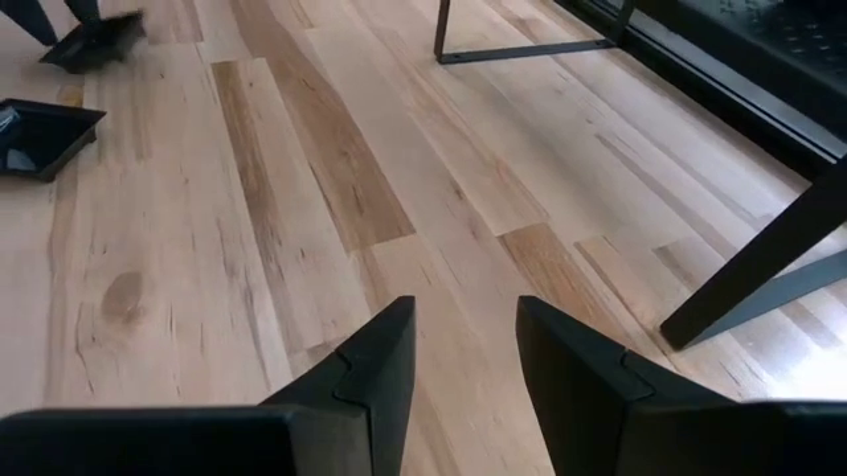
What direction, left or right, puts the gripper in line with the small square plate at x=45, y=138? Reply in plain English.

In the photo, the small square plate at x=45, y=138 is found to the left of the gripper.

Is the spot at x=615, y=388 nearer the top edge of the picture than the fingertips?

No.

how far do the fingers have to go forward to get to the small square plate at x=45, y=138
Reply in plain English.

The along-axis distance from the fingertips to the small square plate at x=45, y=138 works out to 174 mm.

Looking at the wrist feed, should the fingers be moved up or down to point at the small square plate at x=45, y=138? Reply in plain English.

To point right at the small square plate at x=45, y=138, the image-frame shift for the gripper is up.

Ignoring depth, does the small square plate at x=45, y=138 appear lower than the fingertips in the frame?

No.

